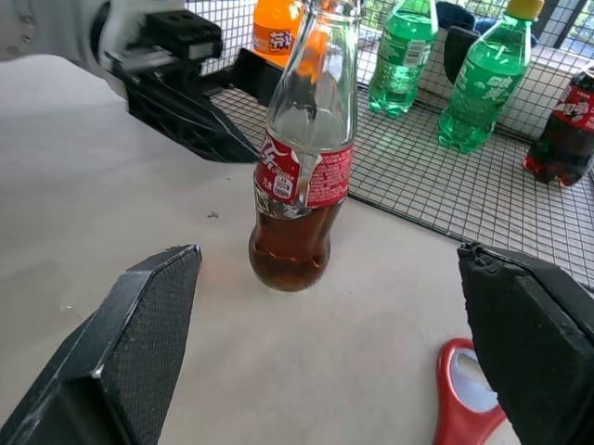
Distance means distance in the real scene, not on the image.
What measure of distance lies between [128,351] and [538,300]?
0.243ft

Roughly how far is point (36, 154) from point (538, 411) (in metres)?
0.376

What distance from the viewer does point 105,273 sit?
235 mm

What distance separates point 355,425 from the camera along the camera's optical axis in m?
0.186

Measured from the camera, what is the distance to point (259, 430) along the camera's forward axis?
178 mm

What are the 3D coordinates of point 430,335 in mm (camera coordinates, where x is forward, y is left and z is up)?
(233, -89, -74)

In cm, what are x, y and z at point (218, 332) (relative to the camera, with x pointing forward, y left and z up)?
(21.5, 4.3, -6.6)

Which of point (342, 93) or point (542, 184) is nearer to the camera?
point (342, 93)

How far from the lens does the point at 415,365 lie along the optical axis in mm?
216

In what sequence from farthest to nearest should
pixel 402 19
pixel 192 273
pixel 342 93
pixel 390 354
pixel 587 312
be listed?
pixel 402 19
pixel 390 354
pixel 342 93
pixel 192 273
pixel 587 312

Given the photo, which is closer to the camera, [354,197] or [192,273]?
[192,273]

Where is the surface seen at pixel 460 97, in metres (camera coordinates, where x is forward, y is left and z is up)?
(0.388, -0.180, 0.131)

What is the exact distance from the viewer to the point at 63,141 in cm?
33.4

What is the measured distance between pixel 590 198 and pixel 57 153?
52.9 cm

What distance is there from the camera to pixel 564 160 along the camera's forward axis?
37.0cm

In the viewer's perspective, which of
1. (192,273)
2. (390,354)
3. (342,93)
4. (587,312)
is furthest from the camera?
(390,354)

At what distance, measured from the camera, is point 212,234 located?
274 mm

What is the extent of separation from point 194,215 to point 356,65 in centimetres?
16.6

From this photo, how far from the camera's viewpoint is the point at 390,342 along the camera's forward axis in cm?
22.6

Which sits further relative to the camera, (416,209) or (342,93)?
(416,209)

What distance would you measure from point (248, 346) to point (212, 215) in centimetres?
11.4

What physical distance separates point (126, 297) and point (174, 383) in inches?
1.00

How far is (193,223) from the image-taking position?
27.8 cm
